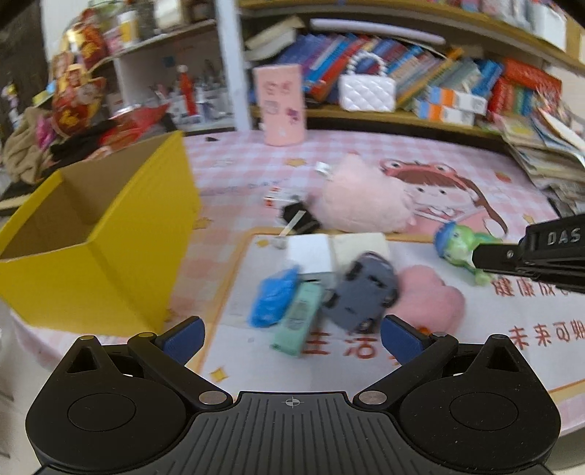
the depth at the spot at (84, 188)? Depth: 32.7 cm.
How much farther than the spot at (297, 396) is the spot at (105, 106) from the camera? Estimated 62.4 cm.
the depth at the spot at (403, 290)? Around 19.1 cm.
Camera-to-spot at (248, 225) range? Depth: 33.3 cm.
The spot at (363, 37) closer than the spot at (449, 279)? No
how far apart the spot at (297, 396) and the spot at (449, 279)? 24.5 cm or so.
